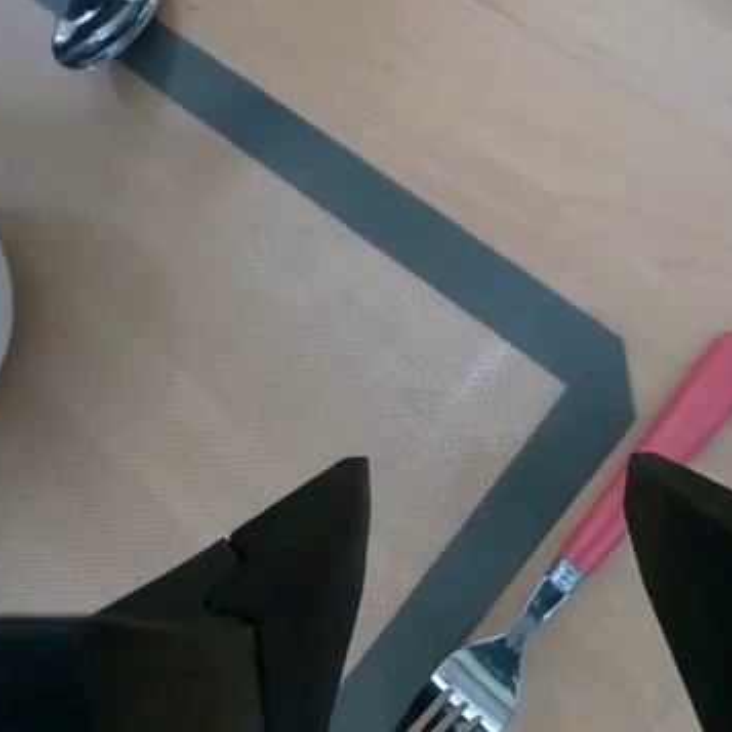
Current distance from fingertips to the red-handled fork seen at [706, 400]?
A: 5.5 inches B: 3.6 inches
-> A
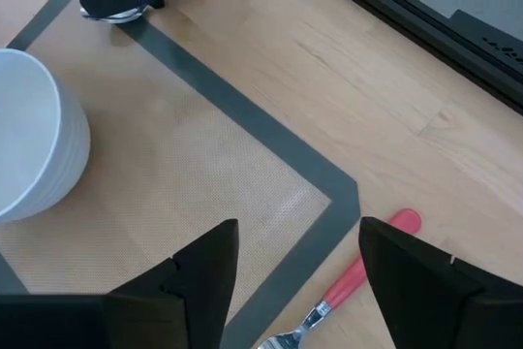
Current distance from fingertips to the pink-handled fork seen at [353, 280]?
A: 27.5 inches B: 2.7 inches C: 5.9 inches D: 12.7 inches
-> C
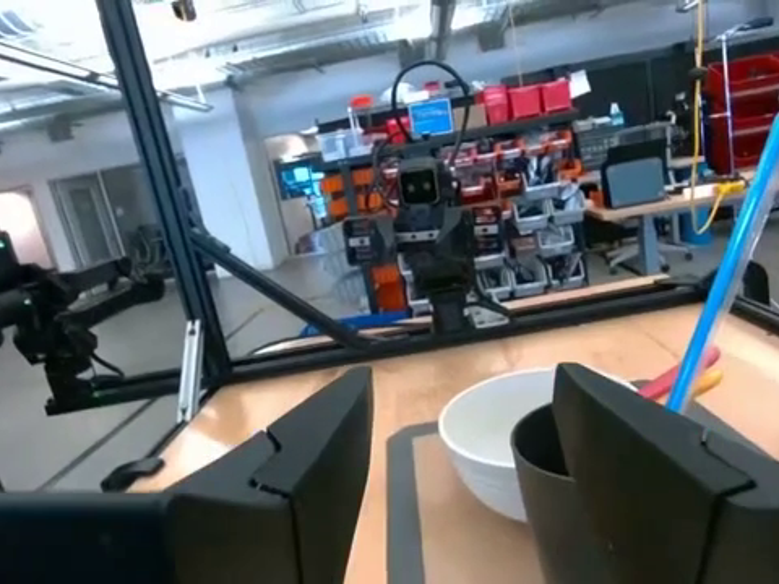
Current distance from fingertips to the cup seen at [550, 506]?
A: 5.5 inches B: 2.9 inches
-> A
